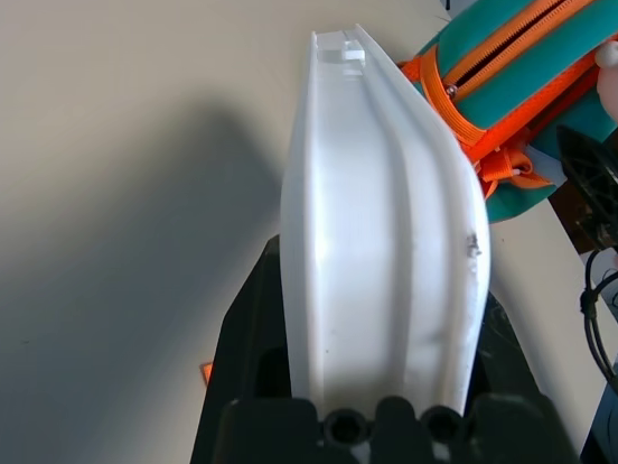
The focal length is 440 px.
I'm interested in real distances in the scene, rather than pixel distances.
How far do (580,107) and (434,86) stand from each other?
0.10 meters

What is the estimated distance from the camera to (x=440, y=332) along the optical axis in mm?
70

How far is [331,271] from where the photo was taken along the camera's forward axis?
0.233ft

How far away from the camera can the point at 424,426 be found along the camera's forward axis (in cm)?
6.1

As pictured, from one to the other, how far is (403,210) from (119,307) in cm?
17.0

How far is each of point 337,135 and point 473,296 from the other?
0.04 meters

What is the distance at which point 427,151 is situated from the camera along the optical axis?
0.08 m

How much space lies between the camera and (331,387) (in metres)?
0.07

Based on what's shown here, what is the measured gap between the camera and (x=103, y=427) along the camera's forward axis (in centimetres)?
18.1

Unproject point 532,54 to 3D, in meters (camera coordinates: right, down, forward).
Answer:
(0.134, -0.107, 0.259)

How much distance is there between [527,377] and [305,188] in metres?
0.05

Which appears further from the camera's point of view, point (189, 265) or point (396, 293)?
point (189, 265)

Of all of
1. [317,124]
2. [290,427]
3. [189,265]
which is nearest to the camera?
[290,427]

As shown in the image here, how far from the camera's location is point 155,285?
0.22 meters

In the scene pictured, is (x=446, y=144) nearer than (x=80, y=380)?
Yes

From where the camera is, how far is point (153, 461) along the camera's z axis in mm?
189

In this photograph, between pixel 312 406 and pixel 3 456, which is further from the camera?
pixel 3 456

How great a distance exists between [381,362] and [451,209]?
2.7cm

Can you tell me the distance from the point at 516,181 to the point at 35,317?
1.079 feet

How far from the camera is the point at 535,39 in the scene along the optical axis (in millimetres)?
255

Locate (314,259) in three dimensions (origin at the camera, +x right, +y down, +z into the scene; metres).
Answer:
(0.001, 0.004, 0.071)

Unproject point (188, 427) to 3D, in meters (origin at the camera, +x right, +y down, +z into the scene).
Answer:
(-0.054, 0.088, 0.203)

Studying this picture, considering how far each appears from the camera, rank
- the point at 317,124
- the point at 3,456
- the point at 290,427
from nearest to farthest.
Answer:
the point at 290,427 < the point at 317,124 < the point at 3,456
